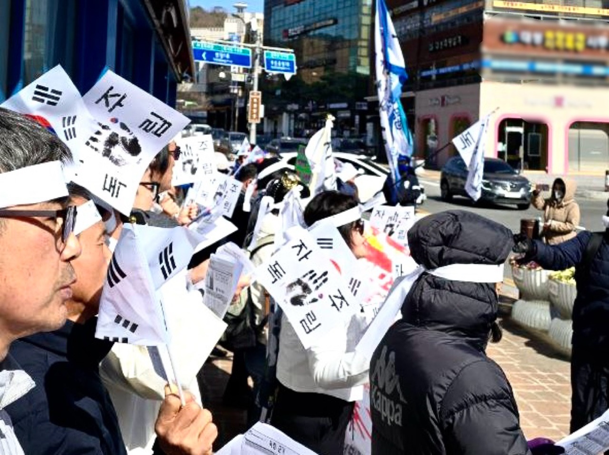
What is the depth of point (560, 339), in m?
7.559
